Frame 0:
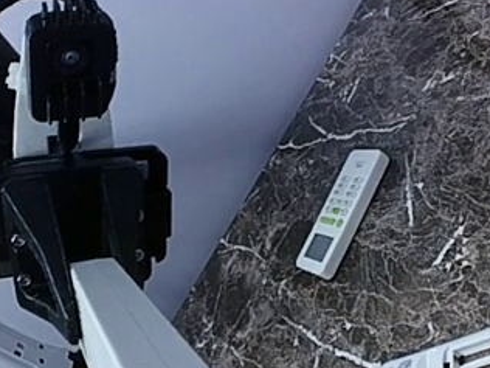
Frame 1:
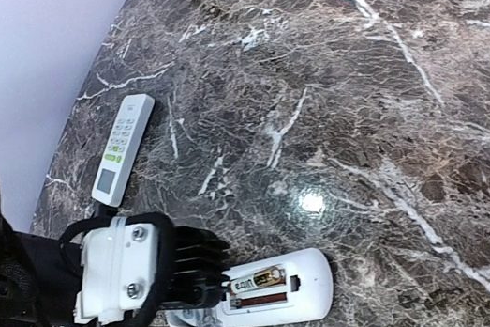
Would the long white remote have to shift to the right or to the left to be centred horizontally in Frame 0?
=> left
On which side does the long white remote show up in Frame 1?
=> left
